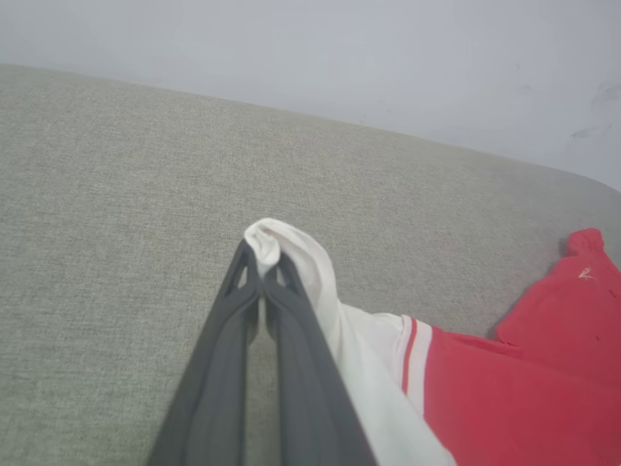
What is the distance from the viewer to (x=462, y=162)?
405 mm

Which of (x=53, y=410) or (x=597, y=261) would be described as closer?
(x=53, y=410)

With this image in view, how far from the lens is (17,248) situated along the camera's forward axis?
15.5cm

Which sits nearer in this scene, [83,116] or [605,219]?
[83,116]

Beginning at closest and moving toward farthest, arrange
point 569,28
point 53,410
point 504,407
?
1. point 53,410
2. point 504,407
3. point 569,28

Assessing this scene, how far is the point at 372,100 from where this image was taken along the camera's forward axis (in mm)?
566

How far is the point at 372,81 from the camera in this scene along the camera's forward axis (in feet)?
1.78

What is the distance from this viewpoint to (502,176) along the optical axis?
0.41 m

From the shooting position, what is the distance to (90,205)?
7.43 inches

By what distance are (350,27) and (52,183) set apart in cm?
46.2

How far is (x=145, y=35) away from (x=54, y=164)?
0.34 metres

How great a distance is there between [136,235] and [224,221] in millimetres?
57

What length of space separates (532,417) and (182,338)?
0.19m

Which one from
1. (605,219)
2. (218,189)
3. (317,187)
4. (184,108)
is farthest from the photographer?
(605,219)

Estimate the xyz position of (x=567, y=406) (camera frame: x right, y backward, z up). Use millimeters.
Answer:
(142, -187, -96)

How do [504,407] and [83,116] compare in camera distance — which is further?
[83,116]

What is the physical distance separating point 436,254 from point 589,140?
70.8cm

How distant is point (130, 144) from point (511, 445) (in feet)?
1.03

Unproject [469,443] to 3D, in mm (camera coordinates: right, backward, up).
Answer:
(74, -156, -99)

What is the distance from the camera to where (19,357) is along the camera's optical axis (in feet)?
0.41

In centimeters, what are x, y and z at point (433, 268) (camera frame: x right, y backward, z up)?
(9.0, -24.8, -2.6)

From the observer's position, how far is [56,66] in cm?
42.9

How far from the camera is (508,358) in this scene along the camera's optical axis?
0.20 meters
